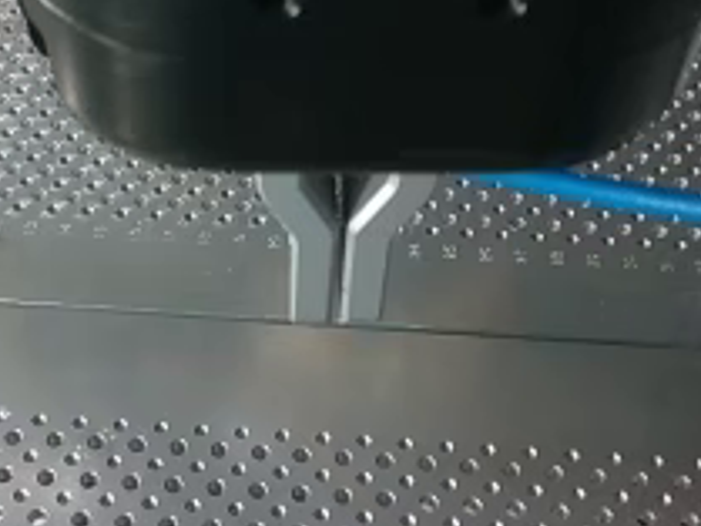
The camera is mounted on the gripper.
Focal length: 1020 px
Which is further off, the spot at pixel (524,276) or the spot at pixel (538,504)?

spot at pixel (524,276)

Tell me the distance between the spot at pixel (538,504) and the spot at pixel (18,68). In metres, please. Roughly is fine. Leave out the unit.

0.42

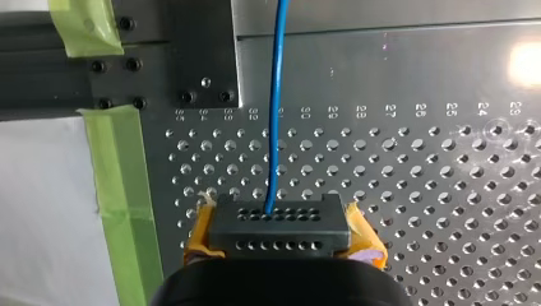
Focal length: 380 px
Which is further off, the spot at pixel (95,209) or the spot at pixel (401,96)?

spot at pixel (95,209)

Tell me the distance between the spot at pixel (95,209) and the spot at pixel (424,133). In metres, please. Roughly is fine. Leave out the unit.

0.28

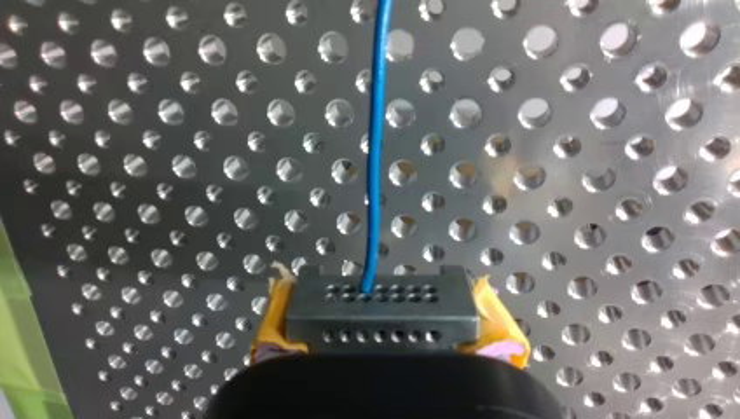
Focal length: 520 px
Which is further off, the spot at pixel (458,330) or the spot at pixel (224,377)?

spot at pixel (224,377)

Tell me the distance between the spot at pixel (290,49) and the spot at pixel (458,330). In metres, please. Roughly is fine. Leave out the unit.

0.10

